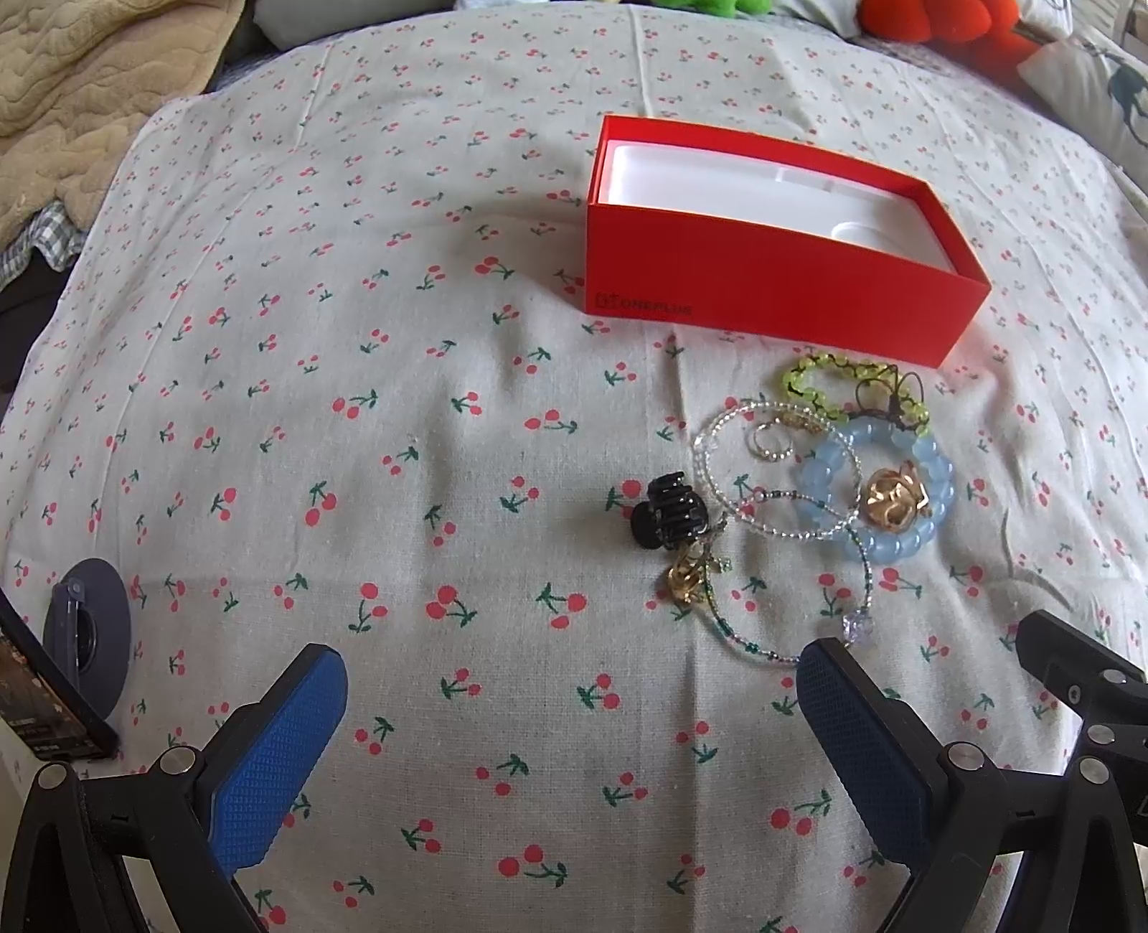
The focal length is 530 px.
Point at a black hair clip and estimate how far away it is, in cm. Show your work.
Position in the image: (671, 516)
Edges: (630, 527), (700, 499)
Apparent size = sqrt((700 - 630)^2 + (527 - 499)^2) = 75 px
True size: about 2.4 cm
Distance = focal length * true size / apparent size = 530 * 2.4 / 75 = 17.0 cm
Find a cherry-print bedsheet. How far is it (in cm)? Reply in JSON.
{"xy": [321, 390], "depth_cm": 20.4}
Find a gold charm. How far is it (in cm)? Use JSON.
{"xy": [895, 494], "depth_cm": 17.5}
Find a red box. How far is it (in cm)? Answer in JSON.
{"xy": [683, 263], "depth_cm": 19.3}
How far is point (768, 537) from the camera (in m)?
0.17
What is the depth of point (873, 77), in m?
0.34
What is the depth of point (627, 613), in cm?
16.0
